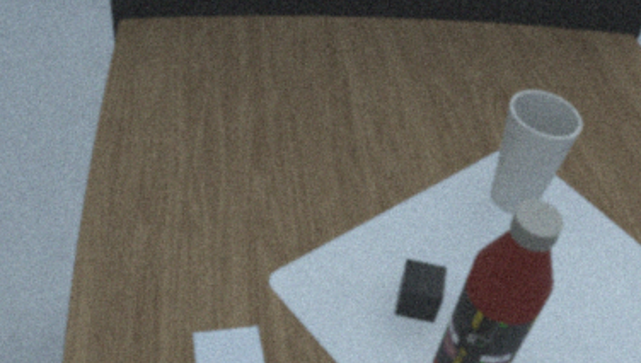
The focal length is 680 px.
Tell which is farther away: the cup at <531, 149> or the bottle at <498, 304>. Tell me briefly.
The cup, by depth.

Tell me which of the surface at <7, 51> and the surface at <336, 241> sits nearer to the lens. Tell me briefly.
That would be the surface at <336, 241>.

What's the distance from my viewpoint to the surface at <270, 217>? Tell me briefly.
The surface at <270, 217> sits about 600 mm away.

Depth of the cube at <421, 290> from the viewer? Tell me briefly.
Its depth is about 513 mm.

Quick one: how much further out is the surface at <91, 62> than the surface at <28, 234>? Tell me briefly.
Roughly 442 mm.

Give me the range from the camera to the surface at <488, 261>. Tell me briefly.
404 mm.

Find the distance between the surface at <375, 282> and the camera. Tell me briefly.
Looks like 557 mm.

